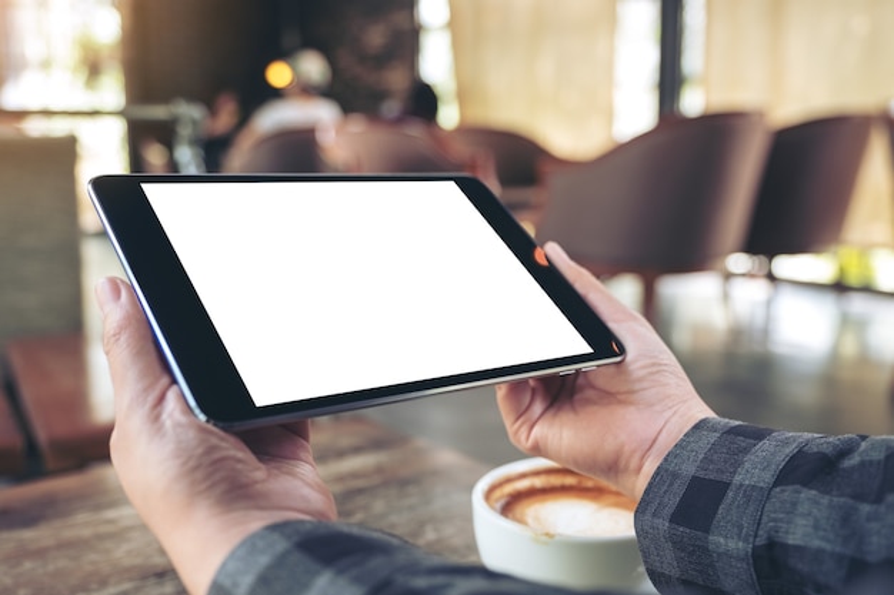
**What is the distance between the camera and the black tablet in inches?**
The z-distance from the camera to the black tablet is 24.0 in.

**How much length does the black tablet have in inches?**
Tip to tip, the black tablet measures about 8.5 in.

